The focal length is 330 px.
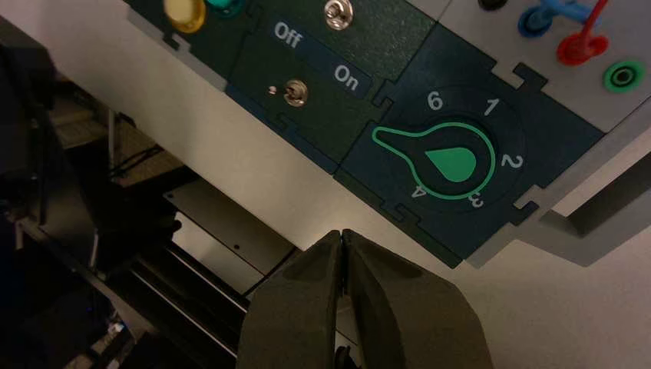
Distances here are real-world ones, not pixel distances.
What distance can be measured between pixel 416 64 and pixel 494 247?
0.382 feet

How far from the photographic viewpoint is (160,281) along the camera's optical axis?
0.389 m

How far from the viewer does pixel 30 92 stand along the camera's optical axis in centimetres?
28.0

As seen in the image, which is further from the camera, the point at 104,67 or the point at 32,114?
the point at 104,67

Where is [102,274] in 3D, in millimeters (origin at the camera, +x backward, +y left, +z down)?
(-354, 238, 97)

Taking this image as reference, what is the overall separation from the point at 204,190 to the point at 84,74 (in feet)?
0.833

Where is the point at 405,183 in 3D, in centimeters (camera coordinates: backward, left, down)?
(-20.3, -5.3, -0.2)

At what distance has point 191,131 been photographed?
36.5cm

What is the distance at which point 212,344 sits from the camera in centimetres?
36.1

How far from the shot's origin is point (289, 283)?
8.7 cm

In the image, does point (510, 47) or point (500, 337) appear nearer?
point (510, 47)

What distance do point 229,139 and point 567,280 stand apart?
0.335 m

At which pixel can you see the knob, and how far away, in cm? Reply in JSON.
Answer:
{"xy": [447, 161], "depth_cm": 16.9}

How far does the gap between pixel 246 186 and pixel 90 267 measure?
7.38 inches

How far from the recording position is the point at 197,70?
0.235 m

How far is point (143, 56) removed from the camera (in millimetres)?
353

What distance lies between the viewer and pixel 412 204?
0.674 feet

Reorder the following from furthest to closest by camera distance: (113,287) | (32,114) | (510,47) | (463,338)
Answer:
(113,287) > (32,114) > (510,47) > (463,338)
